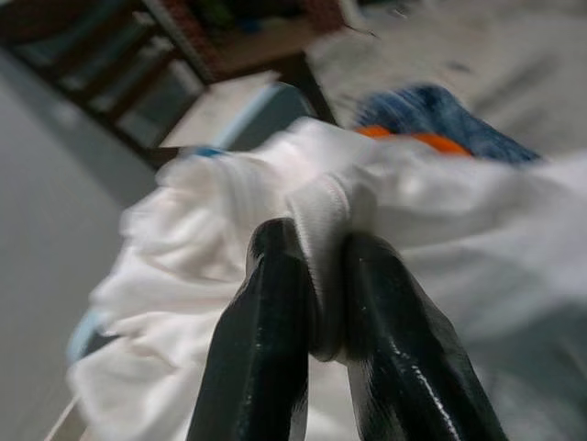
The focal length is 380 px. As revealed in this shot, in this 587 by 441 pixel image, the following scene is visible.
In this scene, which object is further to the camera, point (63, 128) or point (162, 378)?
point (63, 128)

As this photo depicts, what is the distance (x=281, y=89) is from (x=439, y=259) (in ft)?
1.21

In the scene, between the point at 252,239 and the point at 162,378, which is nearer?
the point at 252,239

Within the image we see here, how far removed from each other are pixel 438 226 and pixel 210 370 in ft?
0.29

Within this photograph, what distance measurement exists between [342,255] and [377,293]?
0.048 feet

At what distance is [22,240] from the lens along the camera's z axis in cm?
88.0

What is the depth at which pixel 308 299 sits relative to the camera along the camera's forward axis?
2.71 inches

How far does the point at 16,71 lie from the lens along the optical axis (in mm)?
863

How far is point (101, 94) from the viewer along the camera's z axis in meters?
0.94

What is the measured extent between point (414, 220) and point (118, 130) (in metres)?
0.98

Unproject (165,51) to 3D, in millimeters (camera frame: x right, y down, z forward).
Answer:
(-362, -466, 1029)

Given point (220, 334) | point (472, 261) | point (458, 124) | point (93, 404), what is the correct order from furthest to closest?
point (458, 124) → point (93, 404) → point (472, 261) → point (220, 334)

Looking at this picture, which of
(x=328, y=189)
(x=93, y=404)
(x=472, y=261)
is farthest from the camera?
(x=93, y=404)

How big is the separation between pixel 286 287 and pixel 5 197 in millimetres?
1035

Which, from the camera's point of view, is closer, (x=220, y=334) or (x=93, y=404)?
(x=220, y=334)

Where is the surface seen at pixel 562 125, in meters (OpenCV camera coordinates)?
(0.679, -0.241, 0.942)

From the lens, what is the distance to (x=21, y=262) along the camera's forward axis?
0.88 metres

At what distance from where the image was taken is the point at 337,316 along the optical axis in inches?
2.97

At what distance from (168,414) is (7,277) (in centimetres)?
93.2

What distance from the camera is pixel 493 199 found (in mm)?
130

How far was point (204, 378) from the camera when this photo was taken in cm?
6.2

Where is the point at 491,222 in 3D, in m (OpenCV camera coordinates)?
(0.068, 0.001, 0.128)

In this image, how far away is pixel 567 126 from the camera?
934mm
